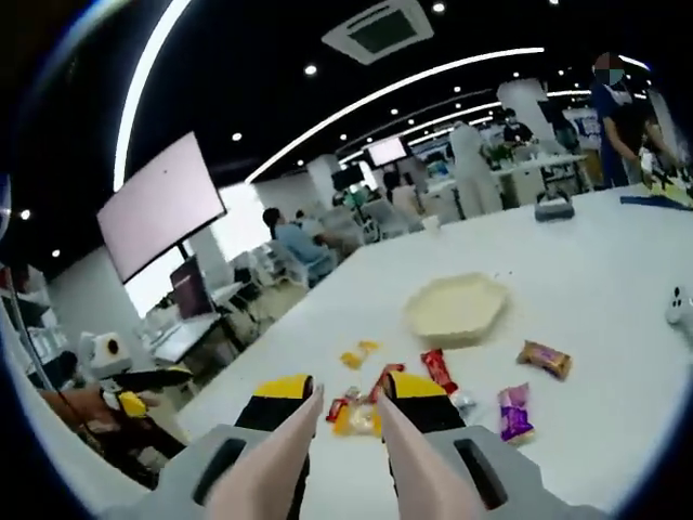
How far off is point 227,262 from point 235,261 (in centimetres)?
224.8

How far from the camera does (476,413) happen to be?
0.207 meters

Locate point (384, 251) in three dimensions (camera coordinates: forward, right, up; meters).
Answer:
(1.032, 0.154, 0.075)

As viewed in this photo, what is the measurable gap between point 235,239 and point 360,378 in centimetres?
528.9

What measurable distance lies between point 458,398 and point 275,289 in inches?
178.72

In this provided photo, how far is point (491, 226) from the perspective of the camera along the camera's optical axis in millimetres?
758

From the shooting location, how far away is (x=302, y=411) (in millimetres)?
72

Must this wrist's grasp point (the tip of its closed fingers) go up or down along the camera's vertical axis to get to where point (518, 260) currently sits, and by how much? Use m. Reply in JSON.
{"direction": "up", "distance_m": 0.076}

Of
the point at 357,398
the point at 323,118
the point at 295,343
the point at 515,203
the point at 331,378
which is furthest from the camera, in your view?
the point at 323,118

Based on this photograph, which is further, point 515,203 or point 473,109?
point 473,109

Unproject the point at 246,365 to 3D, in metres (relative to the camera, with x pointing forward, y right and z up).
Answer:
(0.549, -0.291, -0.270)

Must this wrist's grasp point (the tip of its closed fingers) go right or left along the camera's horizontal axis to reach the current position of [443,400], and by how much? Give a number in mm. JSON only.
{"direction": "right", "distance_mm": 25}

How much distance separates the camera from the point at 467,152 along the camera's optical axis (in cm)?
189.5

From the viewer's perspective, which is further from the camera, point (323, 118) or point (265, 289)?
point (265, 289)

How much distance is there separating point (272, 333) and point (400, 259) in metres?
0.528

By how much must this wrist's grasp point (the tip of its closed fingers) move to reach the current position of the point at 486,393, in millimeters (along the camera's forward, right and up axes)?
(103, 168, -110)

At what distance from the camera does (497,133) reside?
14.000 ft

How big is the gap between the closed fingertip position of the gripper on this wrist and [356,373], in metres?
0.291

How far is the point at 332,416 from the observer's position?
0.294m

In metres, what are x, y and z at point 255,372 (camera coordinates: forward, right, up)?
(0.505, -0.244, -0.264)

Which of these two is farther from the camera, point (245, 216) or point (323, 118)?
point (245, 216)

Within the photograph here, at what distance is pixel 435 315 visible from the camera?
439mm

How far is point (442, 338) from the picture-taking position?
353 mm

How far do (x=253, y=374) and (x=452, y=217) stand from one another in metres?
2.628

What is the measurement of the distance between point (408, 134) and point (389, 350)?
6350 mm

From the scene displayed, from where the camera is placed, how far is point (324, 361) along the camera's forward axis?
45.6cm

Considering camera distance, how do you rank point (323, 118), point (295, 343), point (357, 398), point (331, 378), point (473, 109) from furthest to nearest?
1. point (473, 109)
2. point (323, 118)
3. point (295, 343)
4. point (331, 378)
5. point (357, 398)
